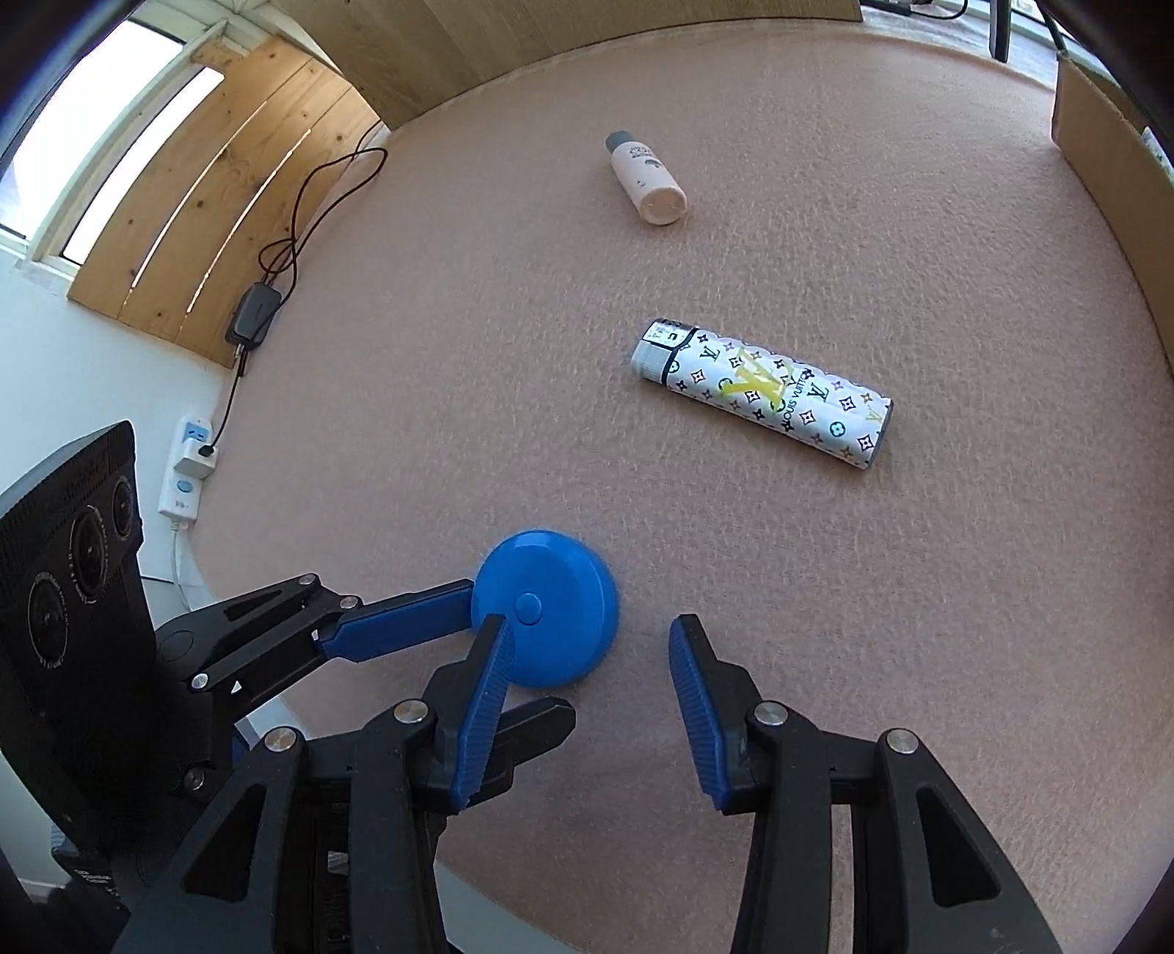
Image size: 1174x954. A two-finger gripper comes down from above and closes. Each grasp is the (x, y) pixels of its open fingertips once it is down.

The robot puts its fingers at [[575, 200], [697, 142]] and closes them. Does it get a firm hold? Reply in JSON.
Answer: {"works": true}

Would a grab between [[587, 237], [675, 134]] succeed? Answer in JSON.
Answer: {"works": true}

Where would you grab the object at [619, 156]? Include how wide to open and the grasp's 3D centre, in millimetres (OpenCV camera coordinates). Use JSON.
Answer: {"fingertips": [[601, 194], [682, 159]], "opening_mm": 43, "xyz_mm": [24, -155, 168]}

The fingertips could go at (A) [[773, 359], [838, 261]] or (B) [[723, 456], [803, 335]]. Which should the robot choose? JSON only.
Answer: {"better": "B", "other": "finger_hits_object"}

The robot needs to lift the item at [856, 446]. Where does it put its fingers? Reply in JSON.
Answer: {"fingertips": [[726, 452], [783, 332]]}

